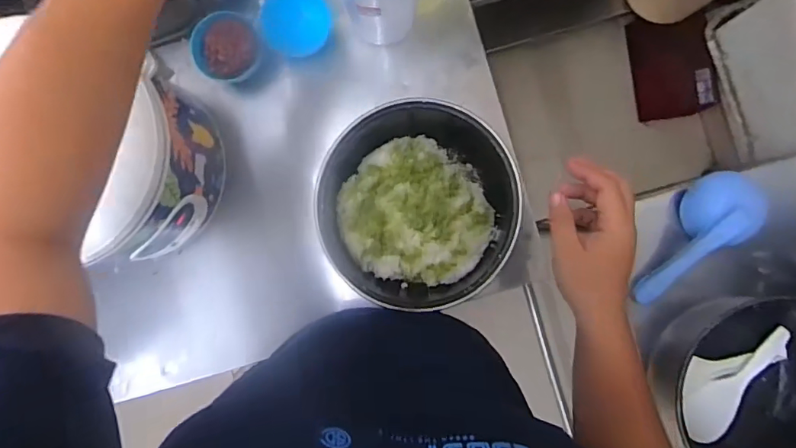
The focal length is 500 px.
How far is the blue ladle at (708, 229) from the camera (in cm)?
66.6
